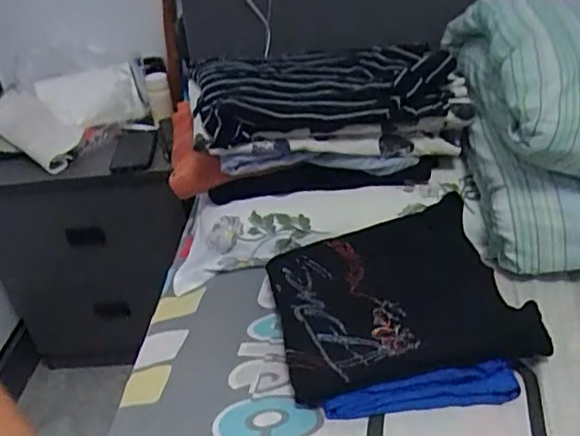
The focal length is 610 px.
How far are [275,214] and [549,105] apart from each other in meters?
0.403

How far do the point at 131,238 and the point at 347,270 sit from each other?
2.114ft

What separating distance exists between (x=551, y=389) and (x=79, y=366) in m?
1.154

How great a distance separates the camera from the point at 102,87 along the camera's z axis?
53.24 inches

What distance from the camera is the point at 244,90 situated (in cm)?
87.7

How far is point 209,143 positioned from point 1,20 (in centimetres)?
87.2

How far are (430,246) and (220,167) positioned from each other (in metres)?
0.321

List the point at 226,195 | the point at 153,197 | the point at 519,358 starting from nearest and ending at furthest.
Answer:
the point at 519,358 → the point at 226,195 → the point at 153,197

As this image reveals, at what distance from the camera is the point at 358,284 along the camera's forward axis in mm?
754

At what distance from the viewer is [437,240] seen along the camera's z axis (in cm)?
81.5

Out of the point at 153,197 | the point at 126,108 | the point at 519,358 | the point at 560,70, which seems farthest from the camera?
the point at 126,108

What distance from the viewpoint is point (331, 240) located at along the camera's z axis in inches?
33.72

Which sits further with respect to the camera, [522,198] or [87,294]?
[87,294]

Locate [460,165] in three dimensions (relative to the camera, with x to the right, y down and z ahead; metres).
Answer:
(0.264, -0.080, 0.940)

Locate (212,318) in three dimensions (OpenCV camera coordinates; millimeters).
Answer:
(-107, 139, 840)

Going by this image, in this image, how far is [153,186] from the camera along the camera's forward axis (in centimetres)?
116.7

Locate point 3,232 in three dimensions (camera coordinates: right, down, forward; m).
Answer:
(-0.635, 0.031, 1.350)

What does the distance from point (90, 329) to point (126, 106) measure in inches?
20.63

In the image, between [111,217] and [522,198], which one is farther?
[111,217]

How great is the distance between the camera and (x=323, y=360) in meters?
0.688

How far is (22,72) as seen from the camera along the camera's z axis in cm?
144.5

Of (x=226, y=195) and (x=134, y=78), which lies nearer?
(x=226, y=195)

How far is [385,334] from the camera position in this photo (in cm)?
70.2
